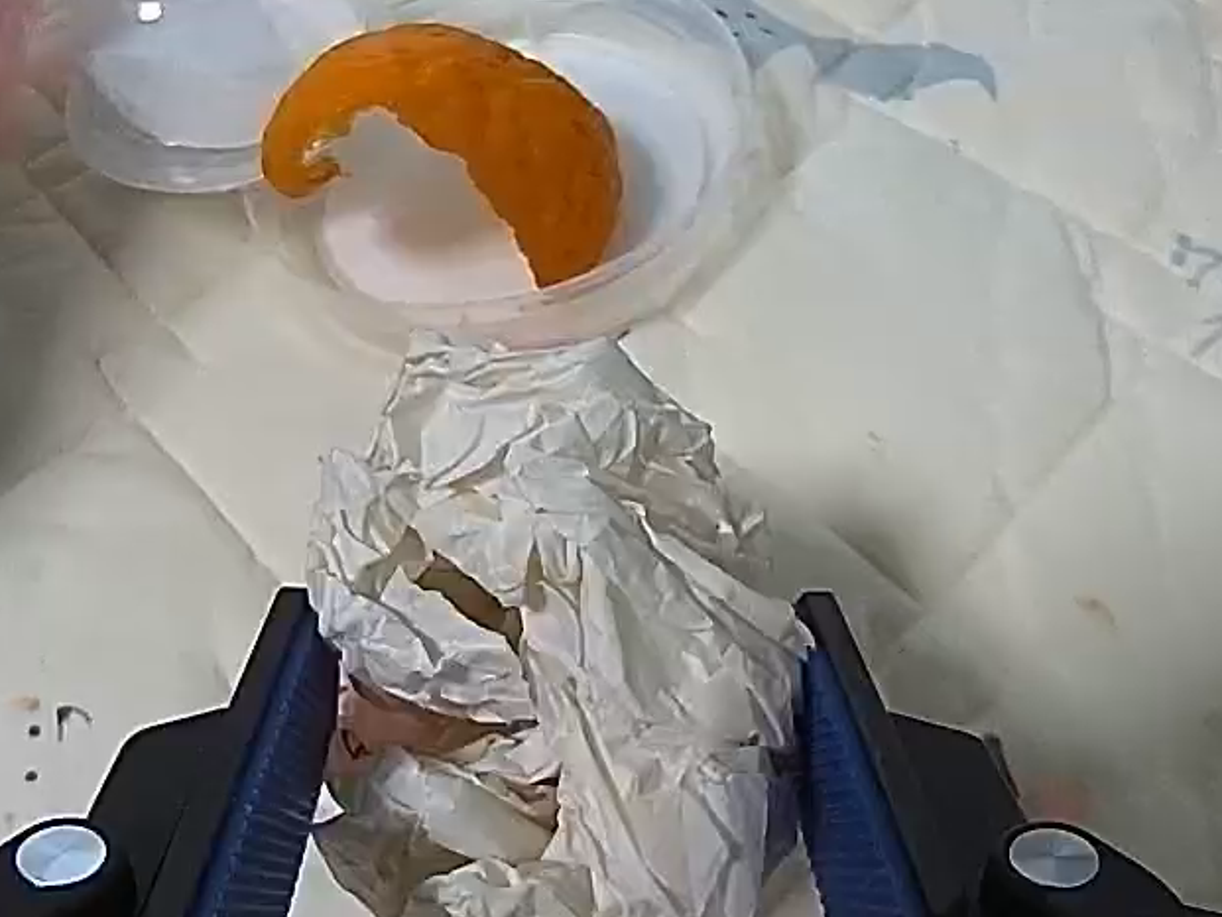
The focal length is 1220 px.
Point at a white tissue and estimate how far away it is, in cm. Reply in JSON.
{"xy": [603, 835], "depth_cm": 9.4}
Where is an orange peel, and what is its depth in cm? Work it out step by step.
Pixel: (538, 150)
Endpoints: (293, 83), (621, 199)
Size in pixels = sqrt((621 - 293)^2 + (199 - 83)^2) = 348 px
True size ≈ 5.7 cm
Depth = focal length * true size / size in pixels = 1220 * 5.7 / 348 = 20.0 cm
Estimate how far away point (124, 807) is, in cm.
8.2
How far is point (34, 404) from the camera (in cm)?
21.5
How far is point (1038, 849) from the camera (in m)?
0.074
